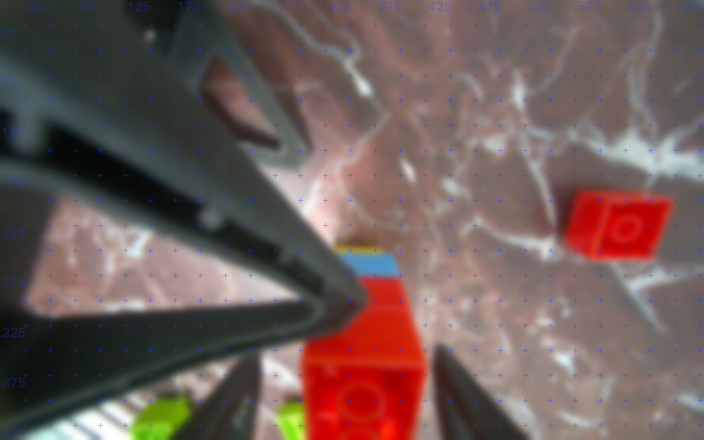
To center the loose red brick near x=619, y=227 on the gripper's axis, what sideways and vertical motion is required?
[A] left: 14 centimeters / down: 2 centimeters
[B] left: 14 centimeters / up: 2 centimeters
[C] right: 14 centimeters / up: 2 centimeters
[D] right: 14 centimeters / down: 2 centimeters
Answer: C
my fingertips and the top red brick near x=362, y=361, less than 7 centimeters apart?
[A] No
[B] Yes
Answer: B
